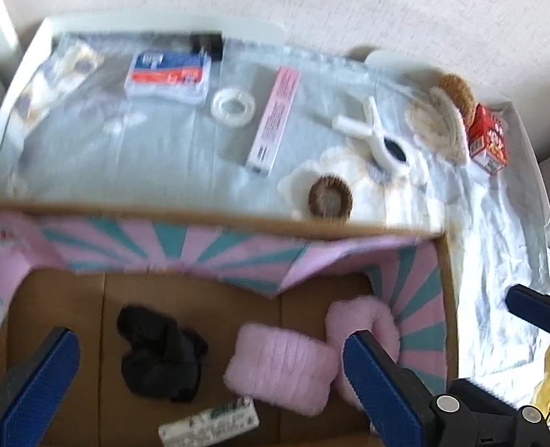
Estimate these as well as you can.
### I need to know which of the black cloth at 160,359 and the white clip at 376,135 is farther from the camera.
white clip

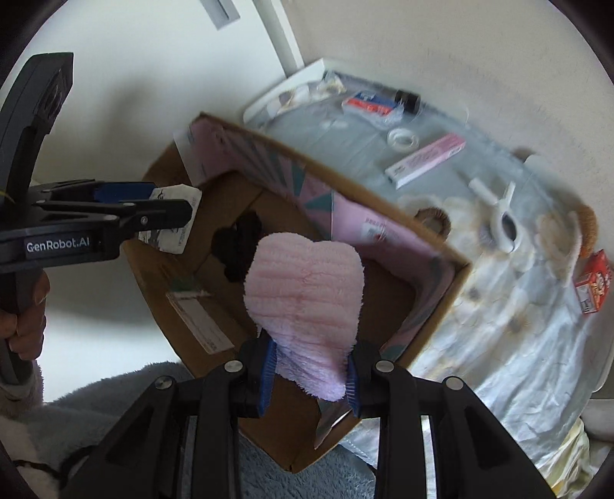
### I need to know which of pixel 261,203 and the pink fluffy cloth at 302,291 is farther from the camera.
pixel 261,203

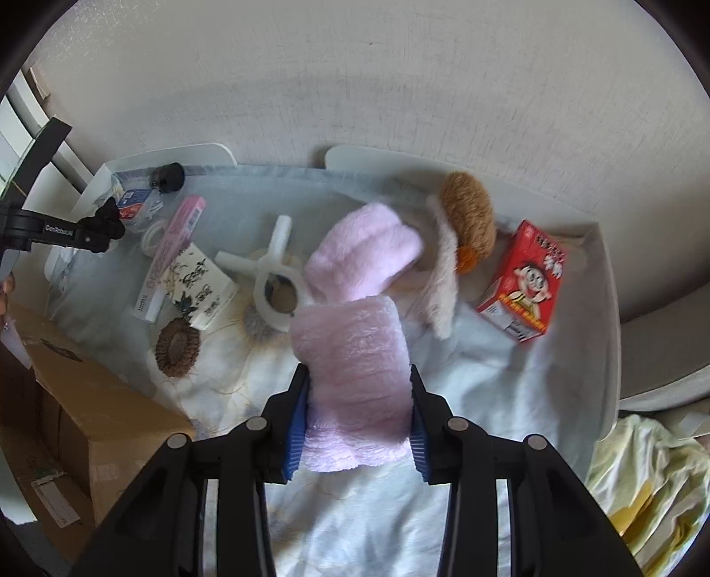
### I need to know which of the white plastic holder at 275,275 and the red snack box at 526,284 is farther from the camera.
white plastic holder

